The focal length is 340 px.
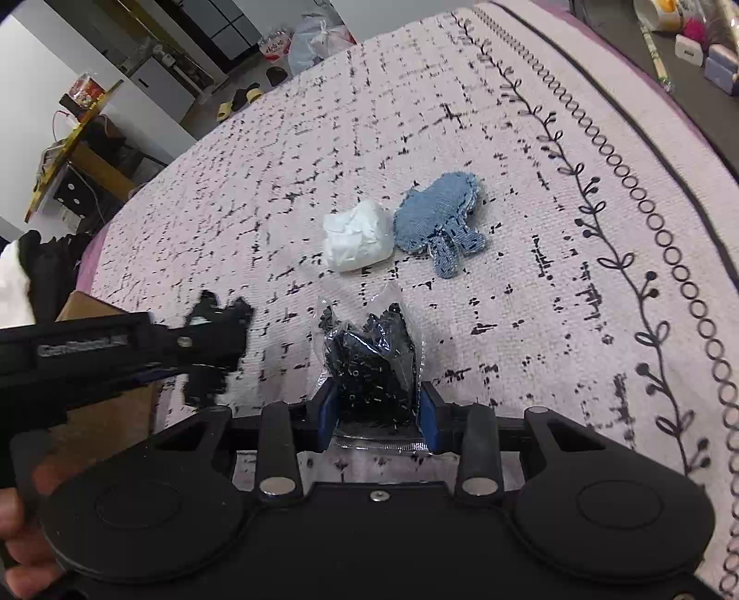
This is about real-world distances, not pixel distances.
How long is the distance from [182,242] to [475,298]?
34.5cm

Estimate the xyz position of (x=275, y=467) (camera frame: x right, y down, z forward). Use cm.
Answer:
(-2.1, 3.3, 6.2)

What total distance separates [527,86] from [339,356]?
0.251 meters

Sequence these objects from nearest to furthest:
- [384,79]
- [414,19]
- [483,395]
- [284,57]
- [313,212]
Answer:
1. [483,395]
2. [313,212]
3. [384,79]
4. [414,19]
5. [284,57]

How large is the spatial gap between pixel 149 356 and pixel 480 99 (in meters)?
0.281

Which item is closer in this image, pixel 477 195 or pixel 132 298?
pixel 477 195

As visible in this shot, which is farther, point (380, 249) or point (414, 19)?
point (414, 19)

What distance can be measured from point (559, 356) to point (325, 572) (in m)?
0.138

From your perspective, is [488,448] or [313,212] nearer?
[488,448]

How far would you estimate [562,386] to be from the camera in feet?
0.442

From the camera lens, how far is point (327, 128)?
0.312 m

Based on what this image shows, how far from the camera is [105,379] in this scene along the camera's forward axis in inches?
3.54

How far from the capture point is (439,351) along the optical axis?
172 mm

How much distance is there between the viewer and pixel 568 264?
156 millimetres

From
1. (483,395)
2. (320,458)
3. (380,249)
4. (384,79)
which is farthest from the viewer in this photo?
(384,79)

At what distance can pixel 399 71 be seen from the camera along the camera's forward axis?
0.984 ft

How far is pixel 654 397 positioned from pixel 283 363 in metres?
0.208

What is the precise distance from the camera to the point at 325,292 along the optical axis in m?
0.223

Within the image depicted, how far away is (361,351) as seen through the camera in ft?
0.427

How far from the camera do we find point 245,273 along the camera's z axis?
0.893 feet

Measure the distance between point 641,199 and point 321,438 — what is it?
0.636 ft

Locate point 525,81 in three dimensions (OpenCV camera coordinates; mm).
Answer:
(120, -182, 220)

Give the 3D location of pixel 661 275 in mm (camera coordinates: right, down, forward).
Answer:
(136, -14, 125)
